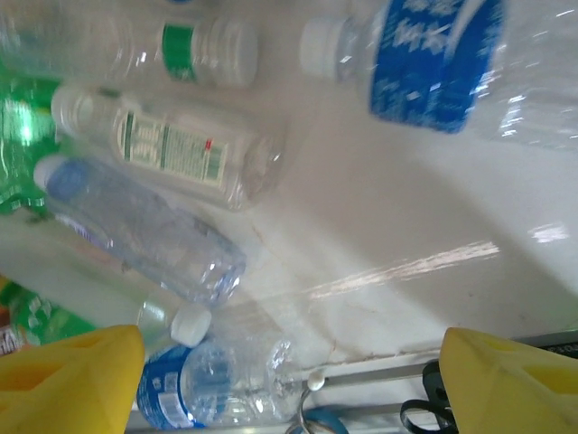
Prompt: How far apart are the fingertips and the green bottle at x=29, y=130? Answer in a sentence.
Response: It measures 28.4 cm.

Prompt: If we only count the gripper's forward direction, how far is the cap at x=321, y=32 from the fingertips? Tell me briefly.
Response: Something like 13.0 cm.

Prompt: left or right for the cap at x=321, y=32
Tell me briefly.
Response: Right, as far as I can tell.

